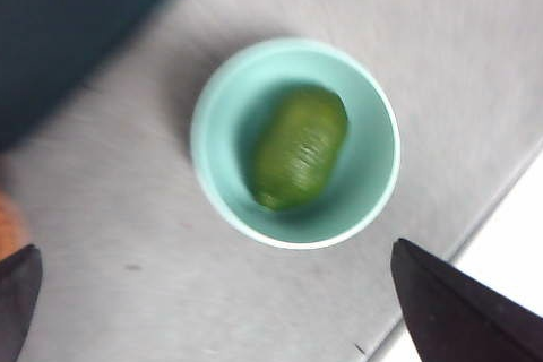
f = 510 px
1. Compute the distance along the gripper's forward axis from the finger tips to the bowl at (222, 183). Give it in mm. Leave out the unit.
181
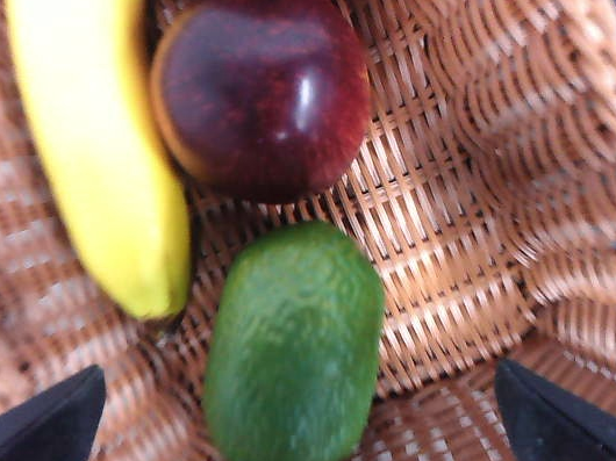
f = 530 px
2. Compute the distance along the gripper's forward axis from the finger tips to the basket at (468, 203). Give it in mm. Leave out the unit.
75
